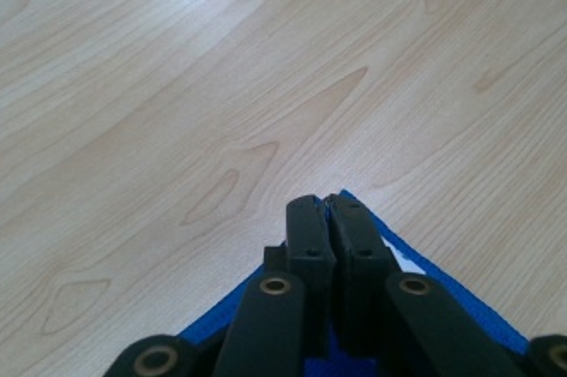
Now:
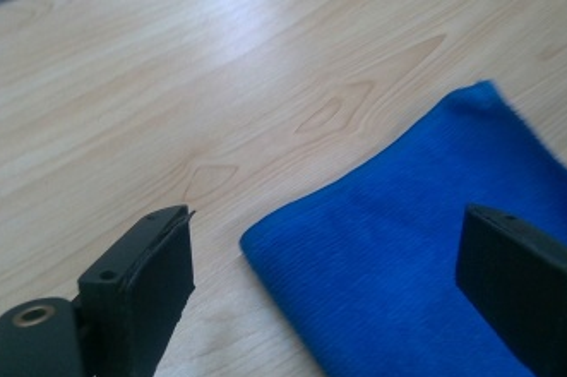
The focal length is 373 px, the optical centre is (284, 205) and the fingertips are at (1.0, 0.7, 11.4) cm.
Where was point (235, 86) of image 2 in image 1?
[111, 166]
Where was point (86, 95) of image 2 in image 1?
out of view
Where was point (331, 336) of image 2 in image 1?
out of view
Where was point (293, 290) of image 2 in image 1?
out of view
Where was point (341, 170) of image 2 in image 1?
[235, 272]
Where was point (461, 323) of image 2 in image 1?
out of view
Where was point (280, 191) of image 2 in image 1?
[160, 307]
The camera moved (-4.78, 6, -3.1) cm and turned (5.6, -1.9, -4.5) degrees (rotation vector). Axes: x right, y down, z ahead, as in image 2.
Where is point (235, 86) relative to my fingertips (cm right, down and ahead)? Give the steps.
Same point in image 1: (111, 166)
Lens distortion: small
With the camera's turn undone = (111, 166) rotated by (-5.6, 1.9, 4.5) degrees = (129, 190)
Shift in x = 129 - 235 = -106 px
Pixels from centre = 129 - 284 = -155 px
Depth = (focal length × move right - pixels from centre × move ahead) / shift = (373 × (-4.78) - (-155) × (-3.1)) / (-106) = (-1782.94 - 480.5) / (-106) = -2263.44 / (-106) = 21.4 cm
Right of the camera = (x - centre x) × depth / focal length = (235 - 284) × 21.4 / 373 = -2.8 cm
Down from the camera = (y - centre y) × depth / focal length = (86 - 205) × 21.4 / 373 = -6.8 cm
From the fingertips = (right, down, depth) - fingertips = (-2.8, -6.8, 21.4) - (1.0, 0.7, 11.4) = (-3.8, -7.5, 10.0) cm
Between the fingers? no
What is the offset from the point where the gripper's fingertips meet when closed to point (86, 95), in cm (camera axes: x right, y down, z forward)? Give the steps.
Same point in image 1: out of view, so can't triangulate
Estimated depth ≈ 20.1 cm
Right of the camera = (x - centre x) × depth / focal length = (86 - 284) × 20.1 / 373 = -10.7 cm
Down from the camera = (y - centre y) × depth / focal length = (95 - 205) × 20.1 / 373 = -5.9 cm
From the fingertips = (right, down, depth) - fingertips = (-10.7, -5.9, 20.1) - (1.0, 0.7, 11.4) = (-11.7, -6.6, 8.7) cm
Between the fingers? no
